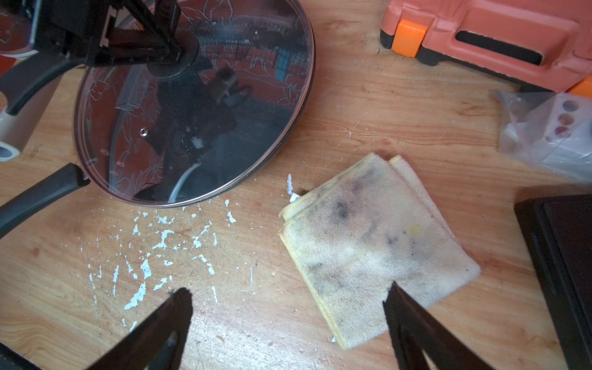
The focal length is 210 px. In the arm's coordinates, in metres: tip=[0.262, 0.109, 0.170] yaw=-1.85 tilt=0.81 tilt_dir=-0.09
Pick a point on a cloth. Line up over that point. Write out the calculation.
Cloth: pixel (364, 234)
Spot straight below the gripper: (316, 274)
Error right in the picture ≈ 0.057 m
Error up in the picture ≈ 0.040 m
Picture right, in the arm's axes = (cos(yaw), sin(yaw)) = (cos(-1.85), sin(-1.85)) = (-0.276, -0.961)
Picture up, in the arm's axes = (-sin(yaw), cos(yaw)) = (0.961, -0.276)
Move = error right × picture right + error up × picture up = 0.057 × (-0.276, -0.961) + 0.040 × (0.961, -0.276) = (0.023, -0.066) m
New position = tip + move = (0.262, 0.109) + (0.023, -0.066) = (0.285, 0.043) m
Distance to move = √(0.023² + (-0.066)²) = 0.070 m
Lined up before the move (within 0.02 m)? 0.070 ≥ 0.02, so no
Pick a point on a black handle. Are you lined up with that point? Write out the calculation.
Black handle: pixel (68, 179)
Spot straight below the gripper: (316, 274)
Error right in the picture ≈ -0.327 m
Error up in the picture ≈ 0.107 m
Picture right, in the arm's axes = (cos(yaw), sin(yaw)) = (cos(-1.85), sin(-1.85)) = (-0.276, -0.961)
Picture up, in the arm's axes = (-sin(yaw), cos(yaw)) = (0.961, -0.276)
Move = error right × picture right + error up × picture up = -0.327 × (-0.276, -0.961) + 0.107 × (0.961, -0.276) = (0.193, 0.285) m
New position = tip + move = (0.262, 0.109) + (0.193, 0.285) = (0.455, 0.394) m
Distance to move = √(0.193² + 0.285²) = 0.344 m
Lined up (within 0.02 m)? 0.344 ≥ 0.02, so no
